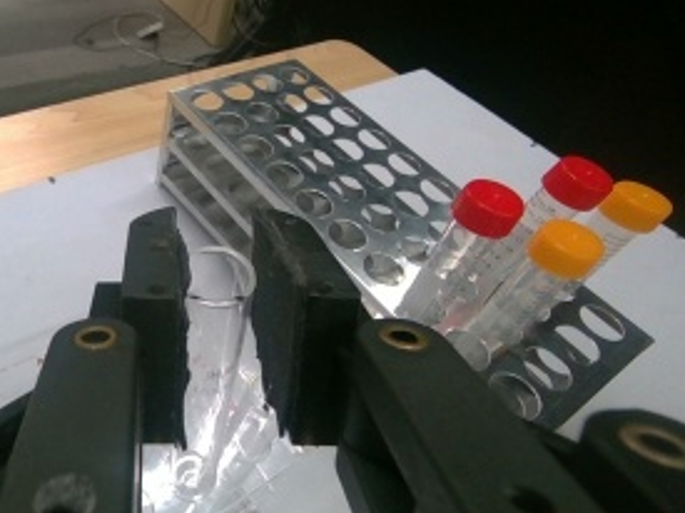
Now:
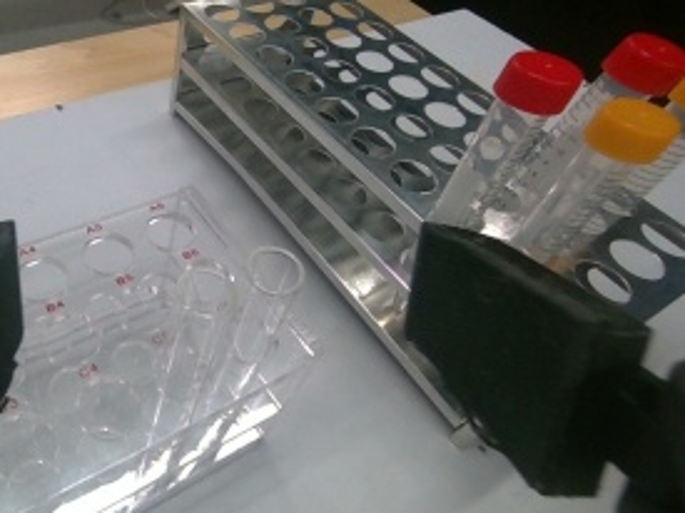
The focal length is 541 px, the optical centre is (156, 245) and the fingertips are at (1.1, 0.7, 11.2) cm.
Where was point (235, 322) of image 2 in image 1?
[234, 423]
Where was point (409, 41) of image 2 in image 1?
[377, 126]
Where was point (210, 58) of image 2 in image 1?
[194, 139]
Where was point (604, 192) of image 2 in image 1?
[542, 296]
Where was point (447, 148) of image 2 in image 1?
[412, 239]
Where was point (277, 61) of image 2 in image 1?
[258, 151]
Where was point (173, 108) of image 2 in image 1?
[159, 179]
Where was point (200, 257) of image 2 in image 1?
[202, 362]
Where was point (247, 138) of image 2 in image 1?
[233, 220]
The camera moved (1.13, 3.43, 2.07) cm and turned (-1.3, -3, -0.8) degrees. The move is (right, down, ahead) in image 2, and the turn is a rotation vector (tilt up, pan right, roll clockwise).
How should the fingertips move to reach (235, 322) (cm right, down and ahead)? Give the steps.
Match in image 1: (234, 423)
Lens distortion: small
Corrected for the turn = (234, 423) rotated by (1.3, 3, 0.8) degrees = (260, 412)
Disparity in y = 412 - 322 = 90 px
Pixels from centre = 412 - 245 = 167 px
Depth = (focal length × move down - pixels from centre × move ahead) / disparity = (541 × 3.43 - 167 × 2.07) / 90 = (1855.63 - 345.69) / 90 = 1509.94 / 90 = 16.8 cm
Right of the camera = (x - centre x) × depth / focal length = (235 - 156) × 16.8 / 541 = 2.5 cm
Down from the camera = (y - centre y) × depth / focal length = (322 - 245) × 16.8 / 541 = 2.4 cm
From the fingertips = (right, down, depth) - fingertips = (2.5, 2.4, 16.8) - (1.1, 0.7, 11.2) = (1.4, 1.7, 5.6) cm
Between the fingers? no
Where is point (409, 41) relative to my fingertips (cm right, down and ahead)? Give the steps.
Match in image 1: (377, 126)
Lens distortion: small
Corrected for the turn = (377, 126) rotated by (1.3, 3, 0.8) degrees = (414, 114)
Disparity in y = 114 - 41 = 73 px
Pixels from centre = 114 - 245 = -131 px
Depth = (focal length × move down - pixels from centre × move ahead) / disparity = (541 × 3.43 - (-131) × 2.07) / 73 = (1855.63 - (-271.17)) / 73 = 2126.8 / 73 = 29.1 cm
Right of the camera ≈ 13.8 cm
Down from the camera ≈ -11.1 cm
From the fingertips = (right, down, depth) - fingertips = (13.8, -11.1, 29.1) - (1.1, 0.7, 11.2) = (12.7, -11.8, 17.9) cm
Between the fingers? no
